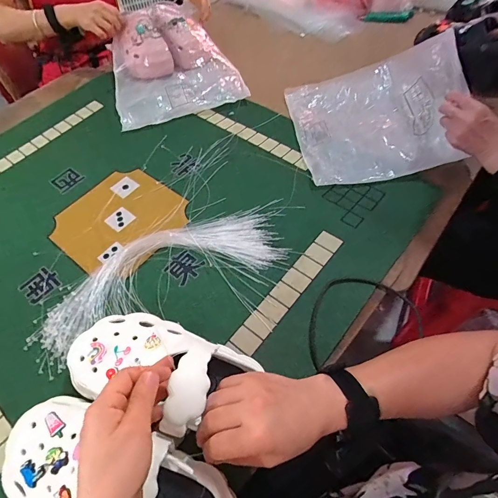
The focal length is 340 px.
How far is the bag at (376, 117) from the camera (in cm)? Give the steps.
Edges: (298, 142), (469, 88)
Real span ≈ 36.3 cm
Span in the image = √((469 − 298)² + (142 − 88)²) = 179 px
Distance from the camera = focal length × real span ÷ span in the image = 340 × 36.3 ÷ 179 = 68.9 cm
